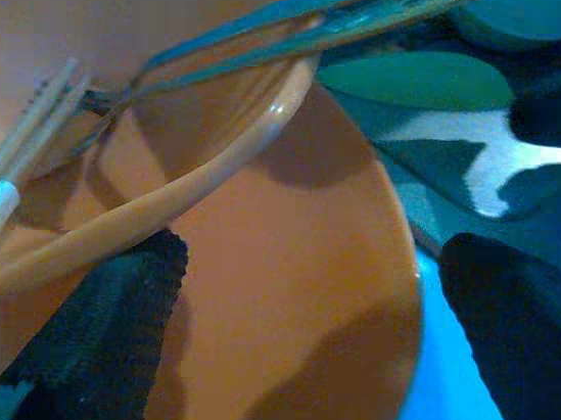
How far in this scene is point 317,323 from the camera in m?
0.122

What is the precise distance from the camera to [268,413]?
0.111 meters

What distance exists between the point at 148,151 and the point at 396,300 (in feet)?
0.294

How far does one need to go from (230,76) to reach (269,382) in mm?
84

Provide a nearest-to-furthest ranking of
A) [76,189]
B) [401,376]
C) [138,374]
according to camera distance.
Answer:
[138,374] < [401,376] < [76,189]

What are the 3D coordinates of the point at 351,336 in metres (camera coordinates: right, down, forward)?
(0.020, 0.035, 0.116)

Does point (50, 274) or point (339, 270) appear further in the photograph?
point (339, 270)

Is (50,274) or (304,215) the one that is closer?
(50,274)

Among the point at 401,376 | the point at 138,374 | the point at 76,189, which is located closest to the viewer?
the point at 138,374

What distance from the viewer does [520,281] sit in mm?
73

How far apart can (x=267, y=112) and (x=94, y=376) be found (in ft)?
0.169

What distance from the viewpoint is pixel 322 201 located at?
13.7 centimetres

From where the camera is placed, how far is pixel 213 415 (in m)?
0.112

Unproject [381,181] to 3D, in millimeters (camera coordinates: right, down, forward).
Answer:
(32, -9, 132)

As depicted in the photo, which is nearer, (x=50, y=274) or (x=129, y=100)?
(x=50, y=274)

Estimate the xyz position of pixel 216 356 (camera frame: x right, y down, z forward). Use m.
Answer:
(-0.019, 0.043, 0.121)

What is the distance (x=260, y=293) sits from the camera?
13.1cm

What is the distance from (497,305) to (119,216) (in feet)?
0.237

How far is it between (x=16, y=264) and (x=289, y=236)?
0.267 ft

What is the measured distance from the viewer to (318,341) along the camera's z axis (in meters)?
0.119

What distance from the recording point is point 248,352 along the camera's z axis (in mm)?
121

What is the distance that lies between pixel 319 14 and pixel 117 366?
80 millimetres

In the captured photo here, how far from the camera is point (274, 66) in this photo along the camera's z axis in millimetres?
88
